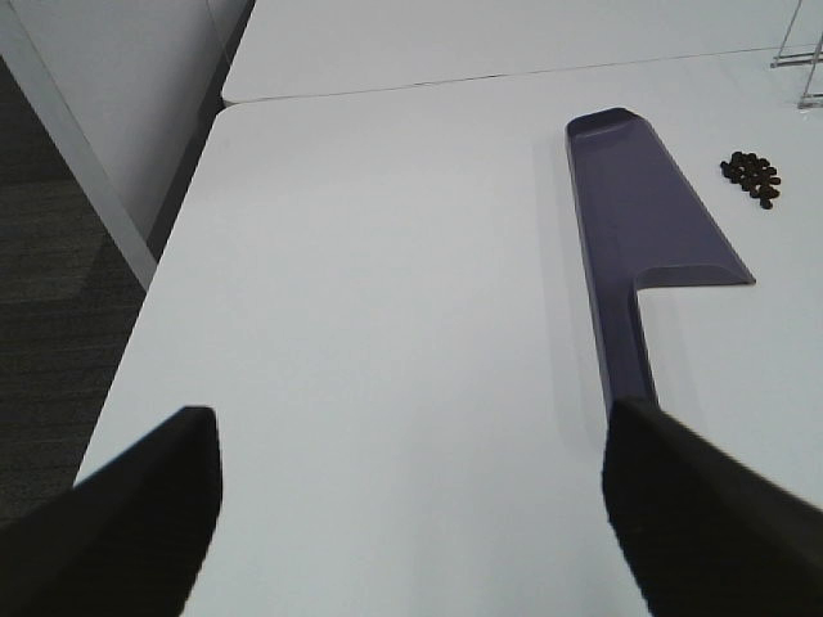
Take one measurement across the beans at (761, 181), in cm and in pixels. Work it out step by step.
Physical span ≈ 5.5 cm
Opposite edges: (730, 155), (779, 196)
Span in the image = √((779 - 730)² + (196 - 155)²) = 64 px
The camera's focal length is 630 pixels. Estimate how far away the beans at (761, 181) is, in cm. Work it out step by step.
Distance = focal length × physical span / span in the image = 630 × 5.5 / 64 = 54.1 cm
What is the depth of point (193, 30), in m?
0.77
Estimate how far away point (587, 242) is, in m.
0.49
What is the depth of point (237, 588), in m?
0.35
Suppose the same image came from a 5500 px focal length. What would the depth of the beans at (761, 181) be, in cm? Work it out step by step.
Distance = focal length × physical span / span in the image = 5500 × 5.5 / 64 = 472.7 cm
